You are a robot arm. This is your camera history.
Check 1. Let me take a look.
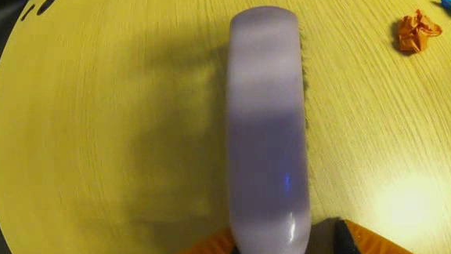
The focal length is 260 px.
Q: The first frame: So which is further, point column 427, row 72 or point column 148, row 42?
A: Point column 148, row 42.
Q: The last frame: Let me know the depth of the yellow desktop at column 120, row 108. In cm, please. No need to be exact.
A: 16 cm.
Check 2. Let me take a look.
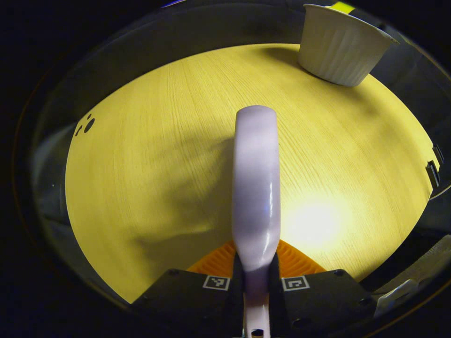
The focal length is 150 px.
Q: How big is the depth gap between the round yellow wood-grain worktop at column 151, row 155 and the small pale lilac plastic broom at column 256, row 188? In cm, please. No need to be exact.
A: 9 cm.
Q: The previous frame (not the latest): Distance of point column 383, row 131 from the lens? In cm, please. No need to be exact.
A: 12 cm.
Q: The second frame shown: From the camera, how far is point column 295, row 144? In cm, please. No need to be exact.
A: 18 cm.
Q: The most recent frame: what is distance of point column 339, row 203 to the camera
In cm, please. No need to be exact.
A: 15 cm.
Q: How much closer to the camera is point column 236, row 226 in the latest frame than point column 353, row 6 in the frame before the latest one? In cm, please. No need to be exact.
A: 3 cm.
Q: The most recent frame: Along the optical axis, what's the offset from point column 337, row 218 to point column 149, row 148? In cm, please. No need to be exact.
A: 6 cm.
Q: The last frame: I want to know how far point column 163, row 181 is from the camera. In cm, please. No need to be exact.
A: 18 cm.
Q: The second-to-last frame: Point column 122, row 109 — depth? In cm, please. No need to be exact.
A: 16 cm.
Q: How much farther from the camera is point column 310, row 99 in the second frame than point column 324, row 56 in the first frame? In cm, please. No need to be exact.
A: 7 cm.
